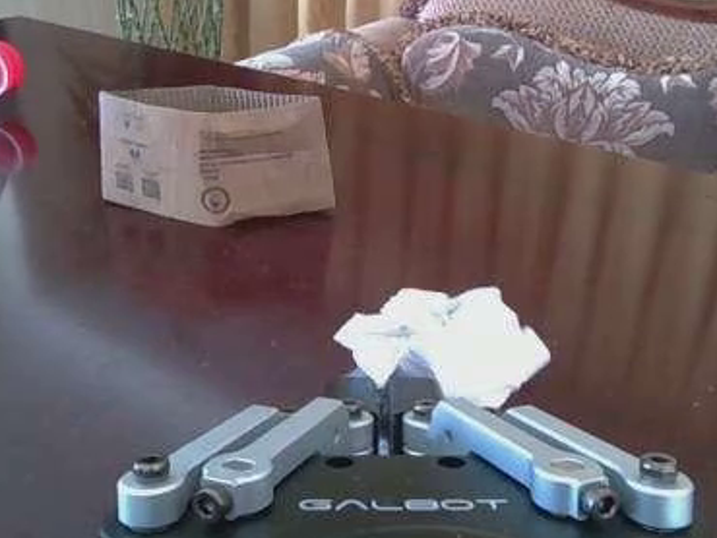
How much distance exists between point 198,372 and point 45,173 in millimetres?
195

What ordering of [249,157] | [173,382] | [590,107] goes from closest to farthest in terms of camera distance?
[173,382]
[249,157]
[590,107]

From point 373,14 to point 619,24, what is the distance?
114.4cm

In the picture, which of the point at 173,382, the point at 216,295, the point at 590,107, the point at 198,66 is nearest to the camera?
the point at 173,382

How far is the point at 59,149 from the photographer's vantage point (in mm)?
421

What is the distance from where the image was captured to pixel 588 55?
1367 millimetres

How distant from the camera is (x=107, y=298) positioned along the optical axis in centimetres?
29.3

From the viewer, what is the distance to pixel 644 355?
267 mm

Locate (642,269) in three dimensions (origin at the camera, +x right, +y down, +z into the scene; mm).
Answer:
(116, 0, 314)

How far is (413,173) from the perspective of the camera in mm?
399

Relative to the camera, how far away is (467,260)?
32.1 cm

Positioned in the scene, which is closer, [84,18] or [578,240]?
[578,240]

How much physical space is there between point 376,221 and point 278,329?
0.094m

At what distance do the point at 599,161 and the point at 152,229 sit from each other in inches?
9.46

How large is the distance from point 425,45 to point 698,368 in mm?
1293

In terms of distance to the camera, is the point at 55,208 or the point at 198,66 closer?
the point at 55,208

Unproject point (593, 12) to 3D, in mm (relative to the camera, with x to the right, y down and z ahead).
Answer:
(464, -507, 1469)

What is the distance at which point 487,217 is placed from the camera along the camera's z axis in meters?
0.356

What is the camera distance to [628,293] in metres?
0.300

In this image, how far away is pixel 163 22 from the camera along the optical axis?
2080mm

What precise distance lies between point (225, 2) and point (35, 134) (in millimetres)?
2461

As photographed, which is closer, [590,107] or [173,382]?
[173,382]

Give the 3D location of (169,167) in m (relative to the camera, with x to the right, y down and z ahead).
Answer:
(-0.085, -0.046, 0.337)
